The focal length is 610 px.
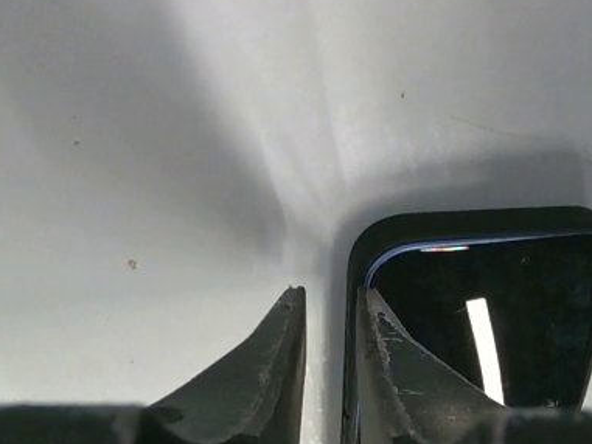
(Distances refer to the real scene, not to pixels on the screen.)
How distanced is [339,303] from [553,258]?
58 millimetres

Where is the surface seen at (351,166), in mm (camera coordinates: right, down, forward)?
(14, -14, 146)

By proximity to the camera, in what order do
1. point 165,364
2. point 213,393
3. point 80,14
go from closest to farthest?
1. point 213,393
2. point 80,14
3. point 165,364

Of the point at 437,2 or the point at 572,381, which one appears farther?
the point at 572,381

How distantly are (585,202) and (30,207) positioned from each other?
141mm

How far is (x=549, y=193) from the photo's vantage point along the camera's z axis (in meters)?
0.160

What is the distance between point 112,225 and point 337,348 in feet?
0.233

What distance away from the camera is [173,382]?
168 mm

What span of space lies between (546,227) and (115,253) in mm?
108

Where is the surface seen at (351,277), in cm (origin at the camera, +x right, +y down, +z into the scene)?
(1.4, 1.4, 15.3)

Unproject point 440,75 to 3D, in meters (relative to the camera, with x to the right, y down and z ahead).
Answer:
(0.034, -0.034, 0.139)

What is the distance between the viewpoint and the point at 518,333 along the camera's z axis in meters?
0.166

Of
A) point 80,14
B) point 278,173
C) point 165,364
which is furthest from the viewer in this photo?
point 165,364

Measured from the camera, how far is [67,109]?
12.9 cm

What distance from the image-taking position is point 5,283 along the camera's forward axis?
146 mm

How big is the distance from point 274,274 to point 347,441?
62mm

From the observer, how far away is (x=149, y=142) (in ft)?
0.444

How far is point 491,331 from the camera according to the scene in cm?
16.4

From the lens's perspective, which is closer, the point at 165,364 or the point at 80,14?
the point at 80,14

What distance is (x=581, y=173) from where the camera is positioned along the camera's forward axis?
0.520ft

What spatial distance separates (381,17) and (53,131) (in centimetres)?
7.4

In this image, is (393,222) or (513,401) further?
(513,401)

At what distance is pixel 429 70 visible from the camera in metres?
0.138
